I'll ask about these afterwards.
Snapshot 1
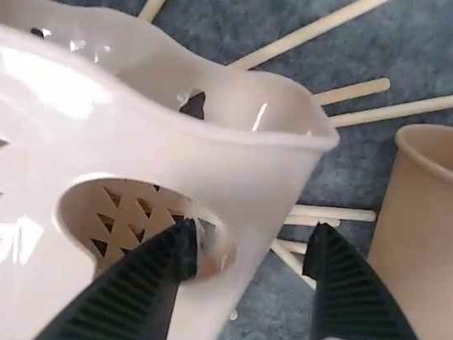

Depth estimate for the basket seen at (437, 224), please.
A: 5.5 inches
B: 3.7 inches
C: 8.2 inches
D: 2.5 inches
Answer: A
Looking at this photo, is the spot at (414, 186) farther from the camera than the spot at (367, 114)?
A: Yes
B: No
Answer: B
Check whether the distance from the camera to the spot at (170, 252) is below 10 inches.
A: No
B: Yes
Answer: B
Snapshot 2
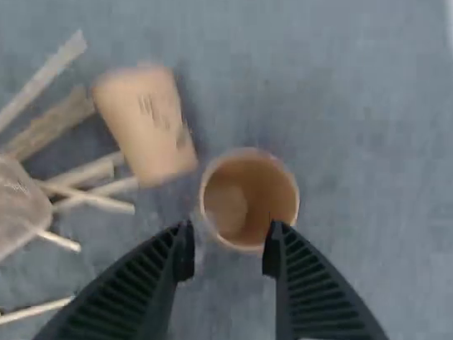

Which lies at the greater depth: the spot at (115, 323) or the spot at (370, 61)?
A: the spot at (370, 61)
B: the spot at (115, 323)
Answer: A
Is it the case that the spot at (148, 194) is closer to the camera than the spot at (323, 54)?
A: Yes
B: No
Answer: A
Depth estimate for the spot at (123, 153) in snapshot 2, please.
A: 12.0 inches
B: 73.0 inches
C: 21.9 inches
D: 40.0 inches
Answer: A
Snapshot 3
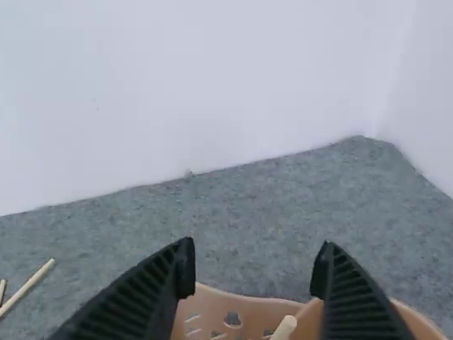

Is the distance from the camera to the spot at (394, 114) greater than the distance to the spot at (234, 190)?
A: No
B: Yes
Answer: B
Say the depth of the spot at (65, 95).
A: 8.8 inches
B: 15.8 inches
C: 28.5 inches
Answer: B
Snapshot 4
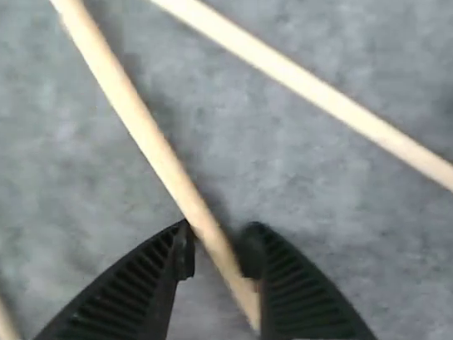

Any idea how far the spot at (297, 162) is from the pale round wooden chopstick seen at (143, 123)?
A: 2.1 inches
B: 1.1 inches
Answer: A
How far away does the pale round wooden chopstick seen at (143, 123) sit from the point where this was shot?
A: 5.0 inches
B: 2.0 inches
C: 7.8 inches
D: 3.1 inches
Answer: A
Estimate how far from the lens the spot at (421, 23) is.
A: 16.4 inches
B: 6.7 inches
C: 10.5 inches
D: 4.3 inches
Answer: D
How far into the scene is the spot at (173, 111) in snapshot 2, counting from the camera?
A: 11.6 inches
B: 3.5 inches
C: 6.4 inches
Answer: A
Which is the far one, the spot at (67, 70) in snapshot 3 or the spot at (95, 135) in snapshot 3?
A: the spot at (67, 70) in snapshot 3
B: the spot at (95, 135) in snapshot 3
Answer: B
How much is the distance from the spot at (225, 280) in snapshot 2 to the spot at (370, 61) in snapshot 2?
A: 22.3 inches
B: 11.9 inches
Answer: B
